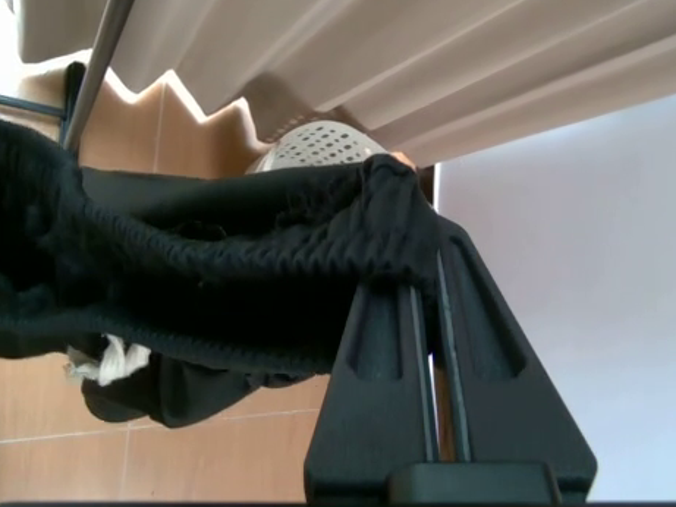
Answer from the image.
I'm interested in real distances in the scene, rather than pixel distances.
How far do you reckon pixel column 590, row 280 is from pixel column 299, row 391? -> The distance of pixel column 590, row 280 from pixel column 299, row 391 is about 33.0 in.
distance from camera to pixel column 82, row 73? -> Pixel column 82, row 73 lies at roughly 43.0 in from the camera.
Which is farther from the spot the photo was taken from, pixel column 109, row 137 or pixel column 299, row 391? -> Between pixel column 109, row 137 and pixel column 299, row 391, the more distant from the lens is pixel column 299, row 391.
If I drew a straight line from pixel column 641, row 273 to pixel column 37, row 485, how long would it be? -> The segment joining pixel column 641, row 273 and pixel column 37, row 485 has a length of 55.1 in.
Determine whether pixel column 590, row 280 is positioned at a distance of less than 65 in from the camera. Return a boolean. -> true
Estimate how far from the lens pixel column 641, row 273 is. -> Pixel column 641, row 273 lies at roughly 42.3 in from the camera.
